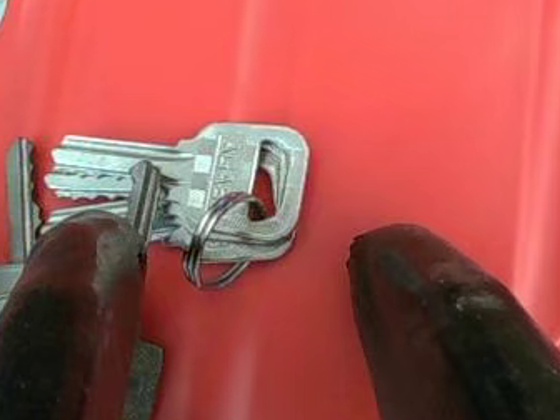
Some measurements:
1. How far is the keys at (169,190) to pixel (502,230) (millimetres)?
54 millimetres
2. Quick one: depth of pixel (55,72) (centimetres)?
12.9 centimetres
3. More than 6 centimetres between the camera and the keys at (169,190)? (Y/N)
Y
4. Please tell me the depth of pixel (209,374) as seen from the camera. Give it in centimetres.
11.3 centimetres
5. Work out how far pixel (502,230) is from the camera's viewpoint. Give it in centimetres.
10.5 centimetres
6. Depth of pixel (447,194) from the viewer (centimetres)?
10.8 centimetres
